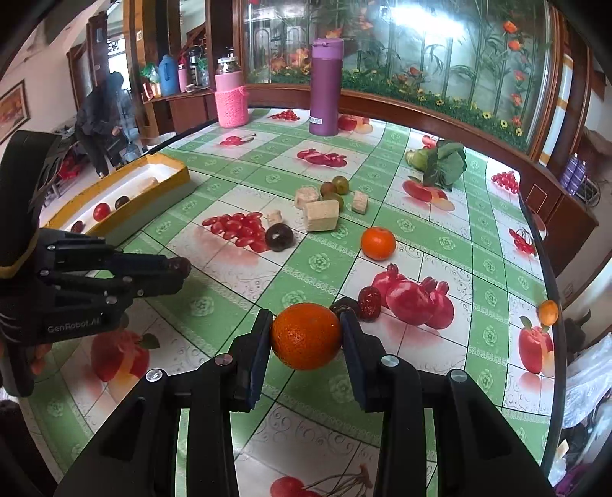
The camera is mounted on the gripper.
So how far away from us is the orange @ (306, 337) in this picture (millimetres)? 100 millimetres.
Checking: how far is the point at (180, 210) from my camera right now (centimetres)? 27.9 centimetres.
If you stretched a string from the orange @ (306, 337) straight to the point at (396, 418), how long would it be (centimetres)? 5.7 centimetres.
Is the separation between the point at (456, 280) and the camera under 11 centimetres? No.
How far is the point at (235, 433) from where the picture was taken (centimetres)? 12.2 centimetres.
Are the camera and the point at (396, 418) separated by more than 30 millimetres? Yes.
